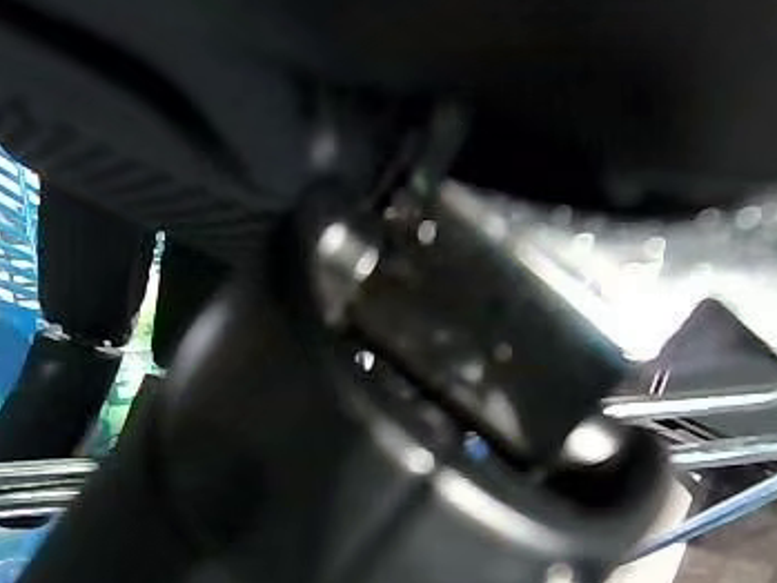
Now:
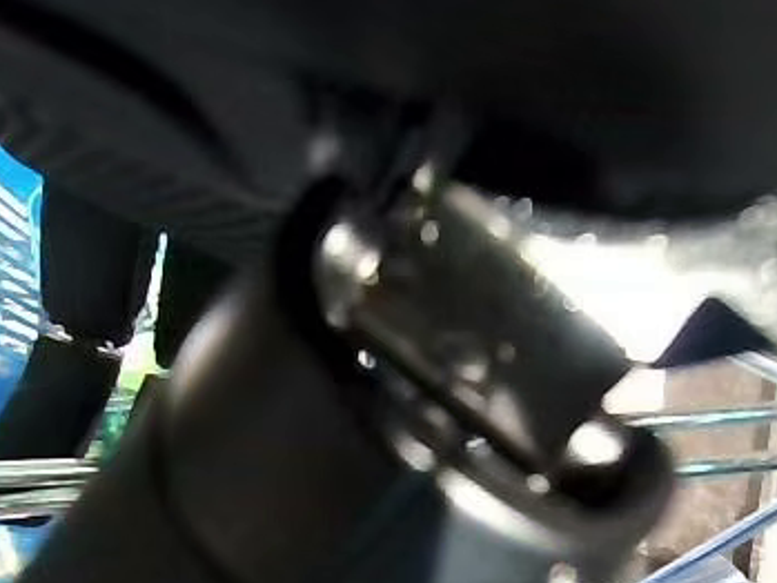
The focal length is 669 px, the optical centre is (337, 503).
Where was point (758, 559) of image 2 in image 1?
out of view
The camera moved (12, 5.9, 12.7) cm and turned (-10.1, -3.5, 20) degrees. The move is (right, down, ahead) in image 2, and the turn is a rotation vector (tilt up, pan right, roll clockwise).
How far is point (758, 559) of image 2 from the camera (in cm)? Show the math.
In image 1: out of view, so can't triangulate
Estimated depth ≈ 83.3 cm
